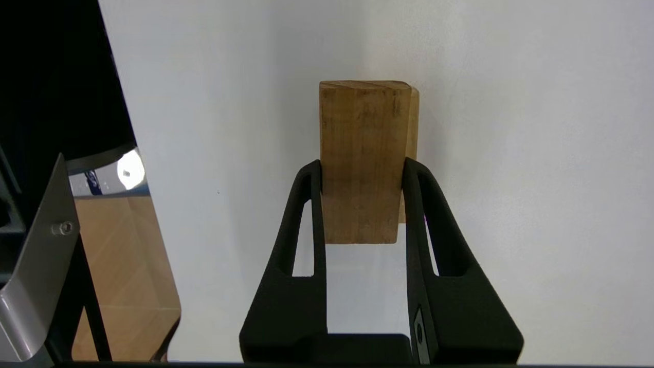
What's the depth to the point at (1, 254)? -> Roughly 7.8 in
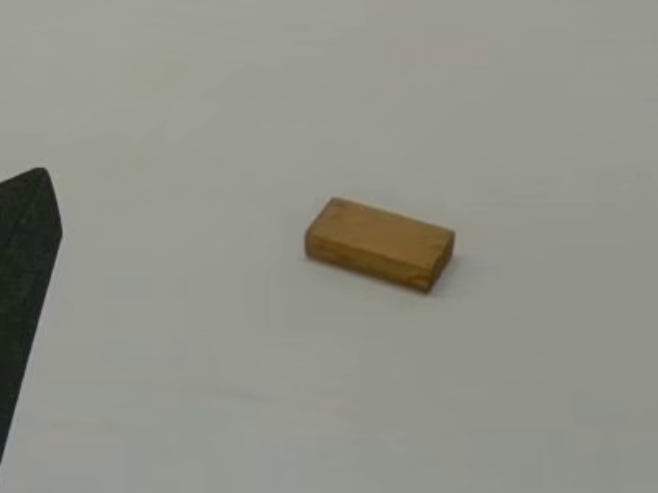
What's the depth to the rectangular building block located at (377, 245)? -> Roughly 17.5 in
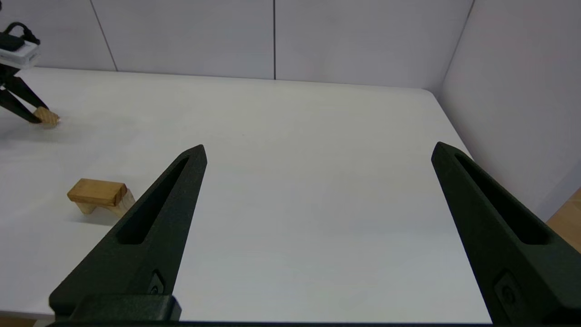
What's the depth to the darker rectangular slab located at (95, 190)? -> Roughly 14.2 in
